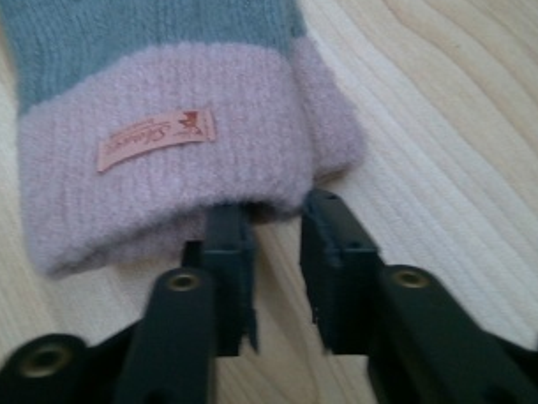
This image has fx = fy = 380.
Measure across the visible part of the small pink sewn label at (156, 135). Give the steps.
Real size ~ 2.7 cm
Edge pixels: (100, 152), (212, 120)
Size in the image = sqrt((212 - 100)**2 + (152 - 120)**2) = 116 px
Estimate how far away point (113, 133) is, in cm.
10.7
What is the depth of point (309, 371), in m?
0.120
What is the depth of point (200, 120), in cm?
9.2
